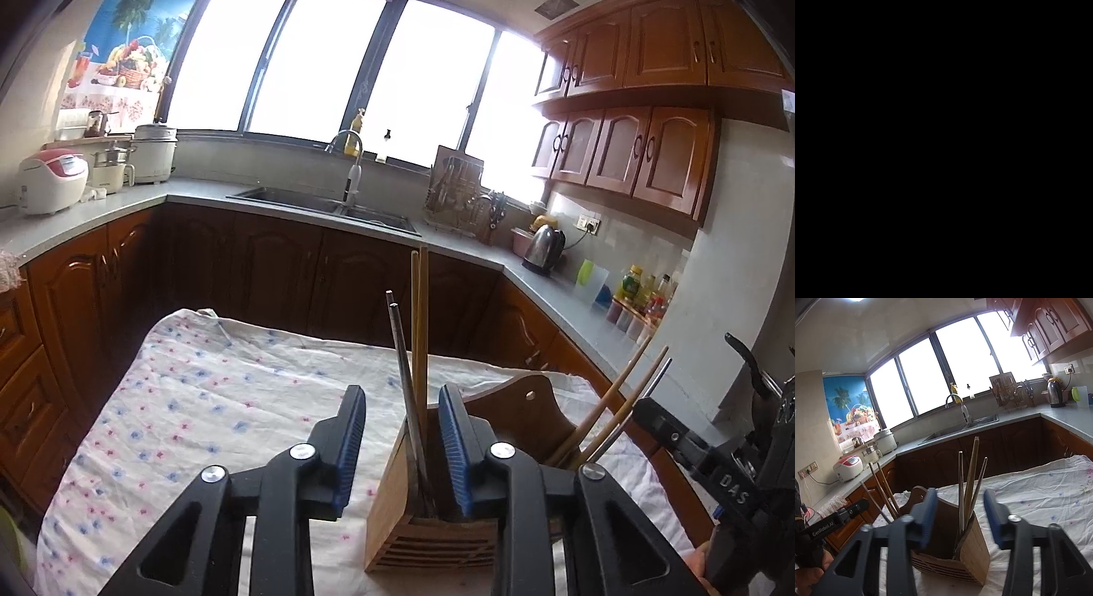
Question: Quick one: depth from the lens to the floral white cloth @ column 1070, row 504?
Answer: Estimated at 0.7 ft.

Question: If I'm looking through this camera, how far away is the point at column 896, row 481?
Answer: Depth: 4.5 ft.

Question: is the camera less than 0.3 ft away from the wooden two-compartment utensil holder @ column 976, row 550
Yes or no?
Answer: No

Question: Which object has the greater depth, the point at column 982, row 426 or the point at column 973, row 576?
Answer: The point at column 982, row 426, it's more distant.

